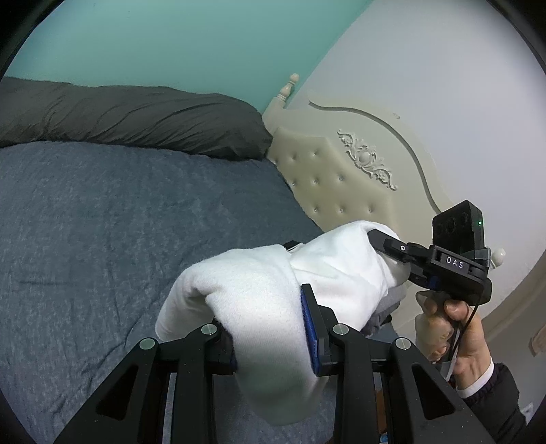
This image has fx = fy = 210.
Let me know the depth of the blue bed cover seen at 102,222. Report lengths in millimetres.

434 millimetres

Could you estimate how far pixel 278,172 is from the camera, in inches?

45.5 inches

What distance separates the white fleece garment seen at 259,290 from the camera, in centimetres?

9.5 centimetres

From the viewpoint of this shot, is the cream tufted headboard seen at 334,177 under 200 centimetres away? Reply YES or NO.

YES

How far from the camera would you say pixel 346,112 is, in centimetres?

86.7 centimetres

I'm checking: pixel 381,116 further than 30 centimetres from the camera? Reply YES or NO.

YES

